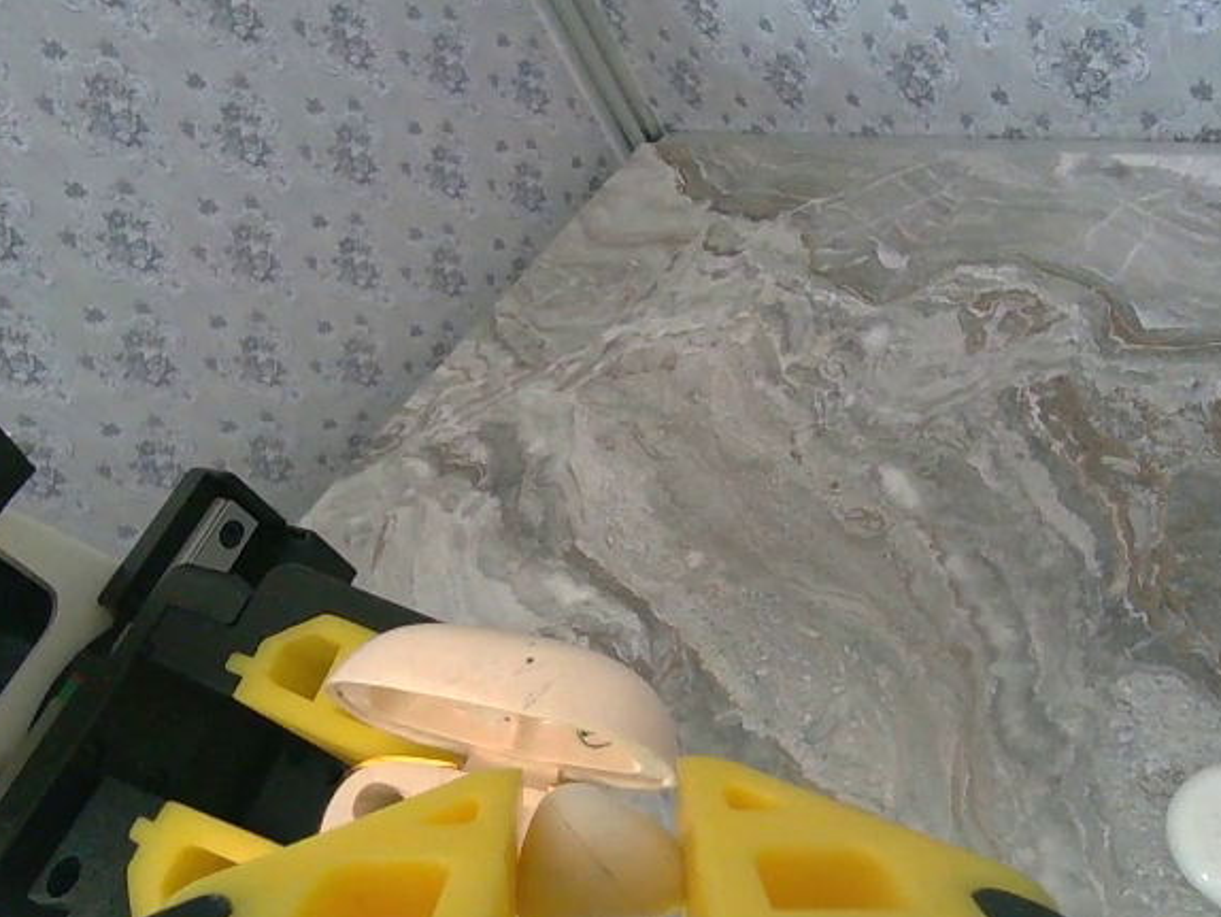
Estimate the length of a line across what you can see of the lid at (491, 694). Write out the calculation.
Physical size ≈ 4.5 cm
Edges: (350, 659), (676, 741)
Size in the image = √((676 − 350)² + (741 − 659)²) = 336 px
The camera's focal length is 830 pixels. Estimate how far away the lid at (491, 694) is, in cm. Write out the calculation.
Depth = focal length × physical size / size in the image = 830 × 4.5 / 336 = 11.1 cm
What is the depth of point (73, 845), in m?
0.135
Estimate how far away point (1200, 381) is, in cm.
37.4
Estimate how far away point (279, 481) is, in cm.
71.9
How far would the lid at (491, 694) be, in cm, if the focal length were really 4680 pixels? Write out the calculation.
Depth = focal length × physical size / size in the image = 4680 × 4.5 / 336 = 62.7 cm
